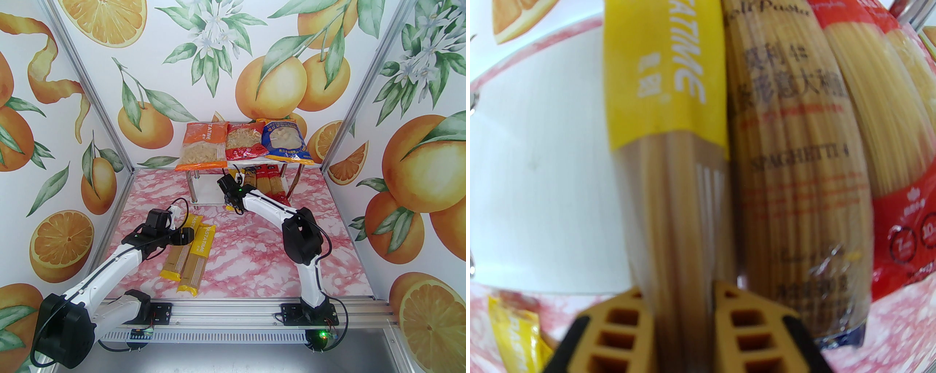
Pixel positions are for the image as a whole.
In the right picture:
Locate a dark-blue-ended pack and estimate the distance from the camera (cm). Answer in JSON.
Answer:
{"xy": [794, 164], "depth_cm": 9.2}

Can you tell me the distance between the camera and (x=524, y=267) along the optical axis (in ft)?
0.421

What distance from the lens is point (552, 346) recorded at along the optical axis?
0.171 meters

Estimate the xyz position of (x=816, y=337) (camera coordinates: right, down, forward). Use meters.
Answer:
(0.057, 0.071, 0.077)

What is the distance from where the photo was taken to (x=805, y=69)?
0.096 m

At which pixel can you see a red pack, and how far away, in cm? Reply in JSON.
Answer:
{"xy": [888, 144], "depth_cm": 9.3}

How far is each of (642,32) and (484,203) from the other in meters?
0.175

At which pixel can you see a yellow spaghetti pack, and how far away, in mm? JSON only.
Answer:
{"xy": [666, 164], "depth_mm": 71}

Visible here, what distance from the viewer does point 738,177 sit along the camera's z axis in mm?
104

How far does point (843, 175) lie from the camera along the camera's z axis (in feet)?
0.276

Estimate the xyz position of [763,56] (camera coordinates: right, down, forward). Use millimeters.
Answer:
(37, -59, 104)

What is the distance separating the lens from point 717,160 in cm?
8.8

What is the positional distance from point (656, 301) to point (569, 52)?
0.613 feet

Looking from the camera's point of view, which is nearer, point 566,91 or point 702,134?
point 702,134

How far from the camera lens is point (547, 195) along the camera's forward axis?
0.448 ft

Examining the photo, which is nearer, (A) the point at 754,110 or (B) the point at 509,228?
(A) the point at 754,110

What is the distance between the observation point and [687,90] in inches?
3.10

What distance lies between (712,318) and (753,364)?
0.067 ft

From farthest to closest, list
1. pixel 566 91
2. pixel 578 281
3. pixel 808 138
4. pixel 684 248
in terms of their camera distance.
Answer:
pixel 566 91 > pixel 578 281 > pixel 808 138 > pixel 684 248

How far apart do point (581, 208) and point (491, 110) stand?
14.2 cm
